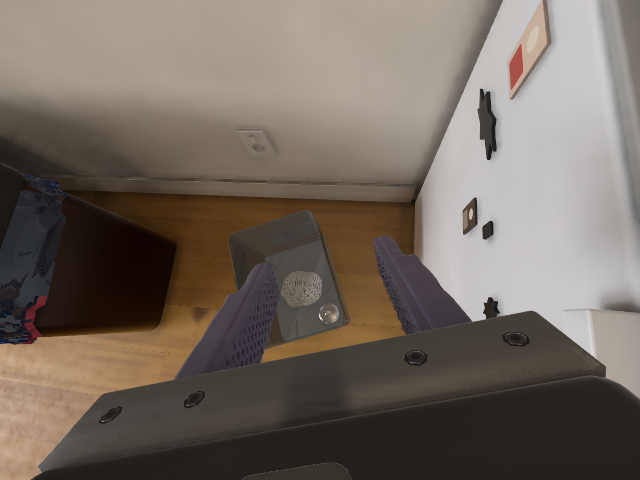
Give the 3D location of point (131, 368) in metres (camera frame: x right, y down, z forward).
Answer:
(-0.663, 0.452, 1.056)

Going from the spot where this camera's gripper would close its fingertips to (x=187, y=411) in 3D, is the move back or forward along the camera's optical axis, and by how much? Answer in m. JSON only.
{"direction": "back", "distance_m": 0.120}

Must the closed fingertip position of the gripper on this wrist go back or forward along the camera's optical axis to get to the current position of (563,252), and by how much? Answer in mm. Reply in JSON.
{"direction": "forward", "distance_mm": 41}

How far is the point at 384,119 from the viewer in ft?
2.169

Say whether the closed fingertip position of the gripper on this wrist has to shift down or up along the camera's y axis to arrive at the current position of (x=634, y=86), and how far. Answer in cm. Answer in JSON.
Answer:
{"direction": "up", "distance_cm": 10.8}

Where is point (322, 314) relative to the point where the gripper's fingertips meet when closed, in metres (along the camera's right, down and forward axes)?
(0.005, 0.231, 0.814)

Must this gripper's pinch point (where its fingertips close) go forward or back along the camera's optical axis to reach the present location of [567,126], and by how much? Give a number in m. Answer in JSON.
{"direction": "forward", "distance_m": 0.045}

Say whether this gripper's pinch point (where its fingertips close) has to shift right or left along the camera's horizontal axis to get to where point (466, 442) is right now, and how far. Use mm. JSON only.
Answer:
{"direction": "right", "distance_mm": 19}

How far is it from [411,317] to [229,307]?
7.9cm

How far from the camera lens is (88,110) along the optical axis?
737mm

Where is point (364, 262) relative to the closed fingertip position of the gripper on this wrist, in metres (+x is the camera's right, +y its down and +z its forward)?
(0.150, 0.060, 0.850)

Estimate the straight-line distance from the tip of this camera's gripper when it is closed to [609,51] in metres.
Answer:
0.236

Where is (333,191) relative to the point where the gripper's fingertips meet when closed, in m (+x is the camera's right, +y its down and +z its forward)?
(0.043, -0.184, 0.849)

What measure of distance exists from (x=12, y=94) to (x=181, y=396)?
3.313ft

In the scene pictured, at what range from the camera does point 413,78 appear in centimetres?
54.3

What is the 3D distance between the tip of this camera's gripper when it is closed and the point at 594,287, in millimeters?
174

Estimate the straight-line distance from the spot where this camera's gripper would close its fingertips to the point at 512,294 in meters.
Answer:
0.225

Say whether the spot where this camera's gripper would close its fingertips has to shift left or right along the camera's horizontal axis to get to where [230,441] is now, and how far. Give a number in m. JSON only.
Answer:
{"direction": "left", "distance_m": 0.020}

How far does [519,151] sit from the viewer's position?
0.304m

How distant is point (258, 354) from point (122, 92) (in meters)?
0.765
